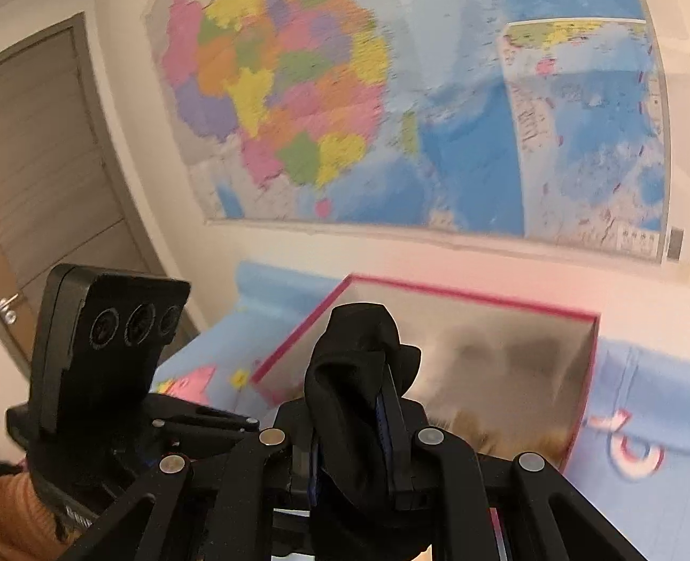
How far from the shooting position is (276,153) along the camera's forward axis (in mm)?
455

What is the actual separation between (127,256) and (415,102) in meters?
1.43

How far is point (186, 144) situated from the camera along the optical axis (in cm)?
67.1

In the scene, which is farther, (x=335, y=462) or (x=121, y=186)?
(x=121, y=186)

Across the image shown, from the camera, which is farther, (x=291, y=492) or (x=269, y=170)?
(x=269, y=170)

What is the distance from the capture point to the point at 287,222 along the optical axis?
53.3 cm

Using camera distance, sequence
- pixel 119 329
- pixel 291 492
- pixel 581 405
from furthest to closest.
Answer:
pixel 581 405 → pixel 119 329 → pixel 291 492

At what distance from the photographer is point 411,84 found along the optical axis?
261 mm

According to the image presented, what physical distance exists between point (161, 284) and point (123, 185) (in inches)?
57.11

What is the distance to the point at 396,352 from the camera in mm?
113

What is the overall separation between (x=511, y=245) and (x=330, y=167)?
0.23 metres

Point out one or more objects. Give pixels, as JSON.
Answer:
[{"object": "light blue patterned cloth", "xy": [671, 427]}]

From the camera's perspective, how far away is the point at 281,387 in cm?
33.3

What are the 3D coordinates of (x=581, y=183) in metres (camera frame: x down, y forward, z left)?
(-0.079, 0.205, -0.187)

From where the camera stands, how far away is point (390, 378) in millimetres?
97

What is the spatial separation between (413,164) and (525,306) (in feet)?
0.57

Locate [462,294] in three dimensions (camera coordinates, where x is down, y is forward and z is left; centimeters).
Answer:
(1.4, 30.4, -11.3)

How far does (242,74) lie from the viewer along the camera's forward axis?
16.14 inches
